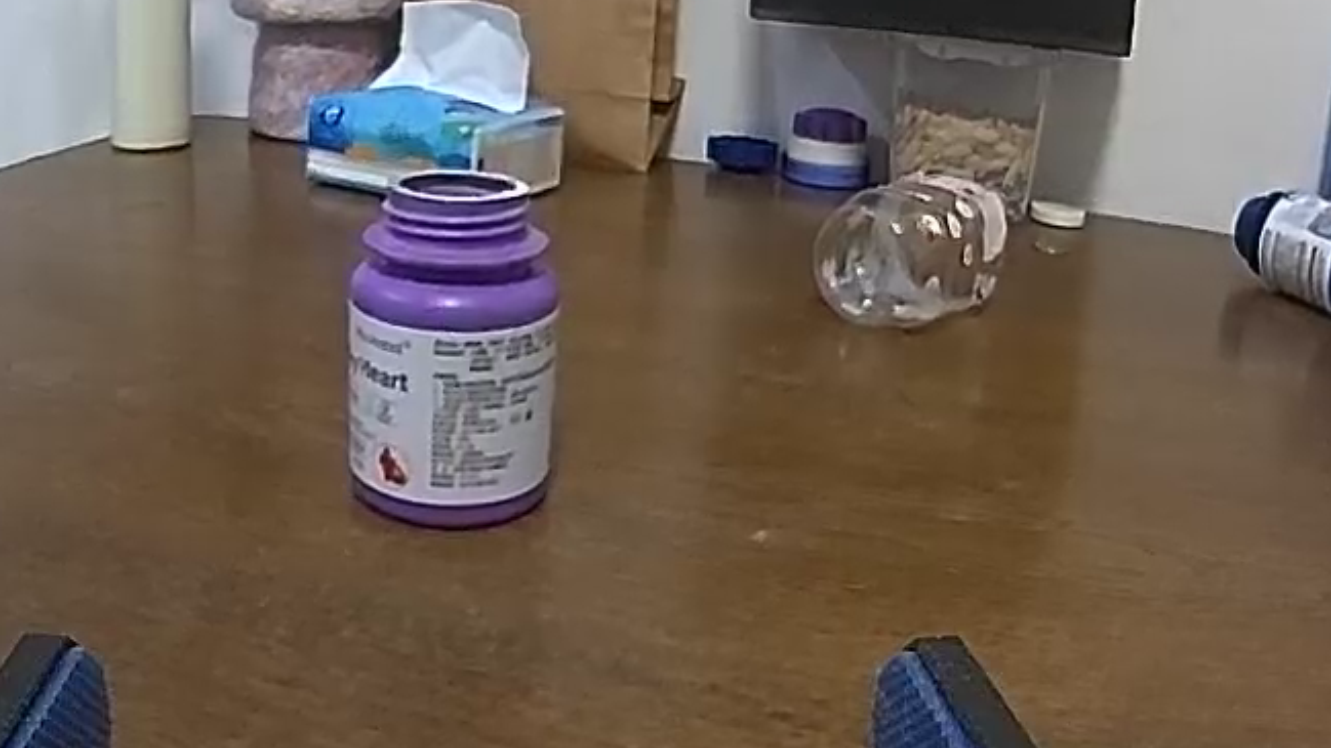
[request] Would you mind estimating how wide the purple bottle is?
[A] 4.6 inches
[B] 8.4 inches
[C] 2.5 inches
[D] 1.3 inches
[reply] [C] 2.5 inches
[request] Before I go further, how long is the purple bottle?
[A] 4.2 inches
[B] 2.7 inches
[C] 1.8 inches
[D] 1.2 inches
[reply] [A] 4.2 inches
